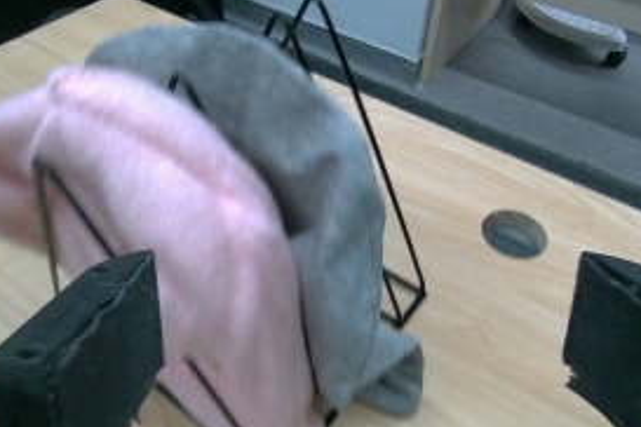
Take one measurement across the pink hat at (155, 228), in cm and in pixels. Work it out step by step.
Physical span ≈ 15.8 cm
Opposite edges: (13, 98), (311, 370)
Span in the image = √((311 − 13)² + (370 − 98)²) = 403 px
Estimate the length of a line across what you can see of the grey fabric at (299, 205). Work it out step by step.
Physical span ≈ 21.7 cm
Opposite edges: (174, 27), (421, 379)
Span in the image = √((421 − 174)² + (379 − 27)²) = 430 px
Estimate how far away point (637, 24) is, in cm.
113.6
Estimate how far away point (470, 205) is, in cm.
40.8
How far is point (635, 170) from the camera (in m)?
1.310
